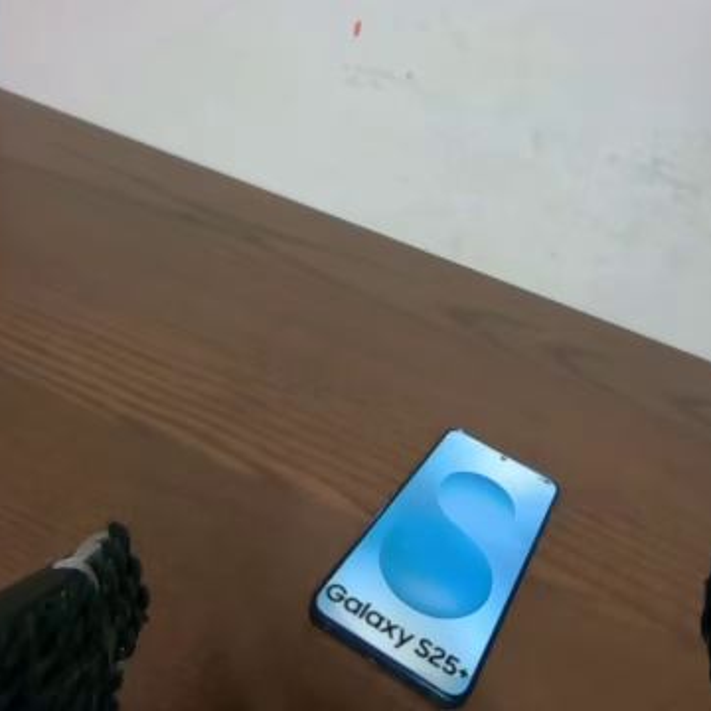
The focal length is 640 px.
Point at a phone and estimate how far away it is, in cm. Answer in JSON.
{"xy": [413, 595], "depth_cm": 28.3}
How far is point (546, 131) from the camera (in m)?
0.547
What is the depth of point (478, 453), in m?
0.377
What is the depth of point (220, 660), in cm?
24.1
